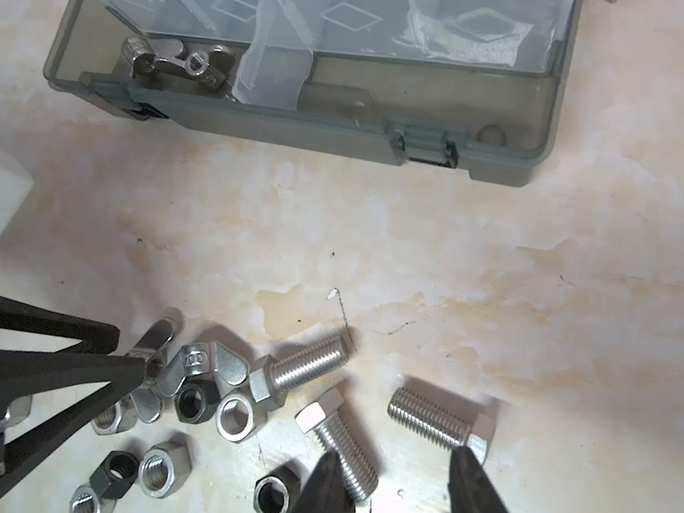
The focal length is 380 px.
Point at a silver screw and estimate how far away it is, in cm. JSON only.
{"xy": [412, 411], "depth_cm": 18.6}
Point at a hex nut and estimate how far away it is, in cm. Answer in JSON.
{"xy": [115, 475], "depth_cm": 21.4}
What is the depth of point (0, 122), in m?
0.310
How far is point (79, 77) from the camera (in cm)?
22.4
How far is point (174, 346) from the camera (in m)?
0.238
